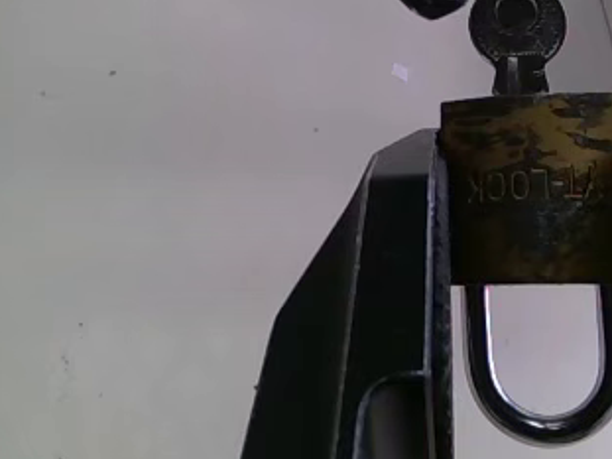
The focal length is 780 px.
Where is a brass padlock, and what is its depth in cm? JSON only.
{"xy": [538, 162], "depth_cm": 9.2}
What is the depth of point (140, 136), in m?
0.183
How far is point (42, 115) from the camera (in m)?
0.174
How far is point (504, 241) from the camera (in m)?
0.091
